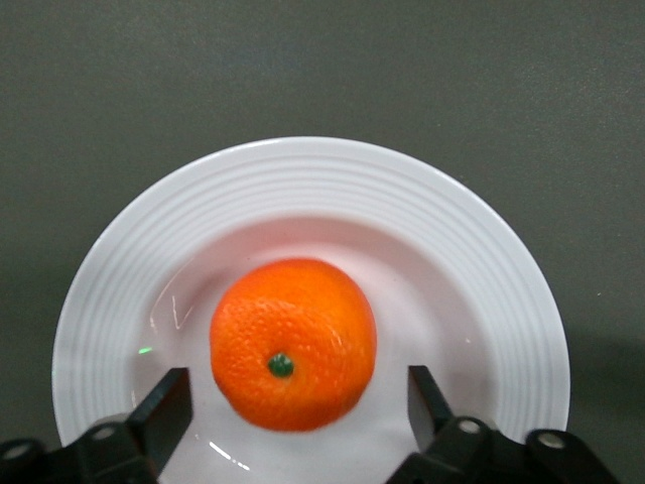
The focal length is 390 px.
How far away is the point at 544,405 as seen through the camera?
0.558 ft

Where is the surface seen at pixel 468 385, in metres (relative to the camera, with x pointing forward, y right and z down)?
(0.176, 0.065, 0.063)

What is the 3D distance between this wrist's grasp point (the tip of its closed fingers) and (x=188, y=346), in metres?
0.062

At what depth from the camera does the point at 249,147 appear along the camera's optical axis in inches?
6.19

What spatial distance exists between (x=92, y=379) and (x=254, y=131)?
0.137m

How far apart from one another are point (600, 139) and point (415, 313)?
118 millimetres

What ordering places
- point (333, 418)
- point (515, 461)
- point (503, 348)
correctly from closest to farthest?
1. point (515, 461)
2. point (333, 418)
3. point (503, 348)

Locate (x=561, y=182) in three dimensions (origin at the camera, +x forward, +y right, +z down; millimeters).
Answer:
(183, 111, -30)

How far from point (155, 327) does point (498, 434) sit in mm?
147

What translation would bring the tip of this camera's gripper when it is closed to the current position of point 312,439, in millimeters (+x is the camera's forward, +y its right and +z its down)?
(32, 4, 35)

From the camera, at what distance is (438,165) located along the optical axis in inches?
7.20

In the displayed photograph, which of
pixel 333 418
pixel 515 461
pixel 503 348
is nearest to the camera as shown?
pixel 515 461

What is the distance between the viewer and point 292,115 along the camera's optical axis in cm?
18.3

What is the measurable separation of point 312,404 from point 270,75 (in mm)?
144

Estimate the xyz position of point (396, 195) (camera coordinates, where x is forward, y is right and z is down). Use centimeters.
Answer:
(16.0, 2.9, -2.1)

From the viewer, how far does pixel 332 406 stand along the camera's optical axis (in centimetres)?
14.1

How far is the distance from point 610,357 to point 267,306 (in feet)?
0.570

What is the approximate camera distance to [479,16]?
17.5 centimetres

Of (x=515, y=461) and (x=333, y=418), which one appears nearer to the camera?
(x=515, y=461)

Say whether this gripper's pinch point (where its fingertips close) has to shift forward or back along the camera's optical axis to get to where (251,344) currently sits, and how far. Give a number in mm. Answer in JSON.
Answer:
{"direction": "back", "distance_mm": 26}

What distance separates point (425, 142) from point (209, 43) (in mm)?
110

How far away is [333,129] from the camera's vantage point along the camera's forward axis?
18.3cm

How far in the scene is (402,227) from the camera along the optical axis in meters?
0.163

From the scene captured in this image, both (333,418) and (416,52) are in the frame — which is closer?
(333,418)

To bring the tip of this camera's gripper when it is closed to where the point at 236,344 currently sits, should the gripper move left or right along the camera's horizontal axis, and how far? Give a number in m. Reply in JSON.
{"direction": "left", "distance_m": 0.022}

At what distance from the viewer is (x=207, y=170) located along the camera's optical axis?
15.9cm
